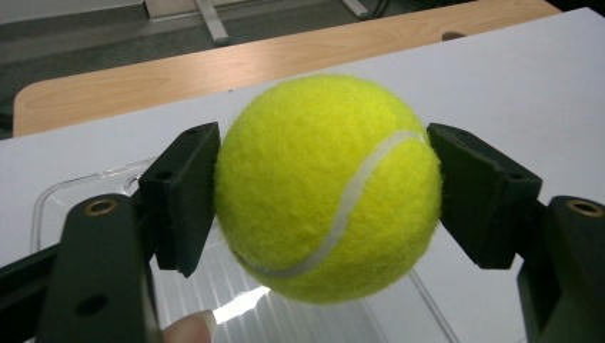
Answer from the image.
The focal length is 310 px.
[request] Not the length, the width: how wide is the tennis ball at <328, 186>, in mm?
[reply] Around 66 millimetres
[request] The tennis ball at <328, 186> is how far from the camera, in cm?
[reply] Around 7.6 centimetres
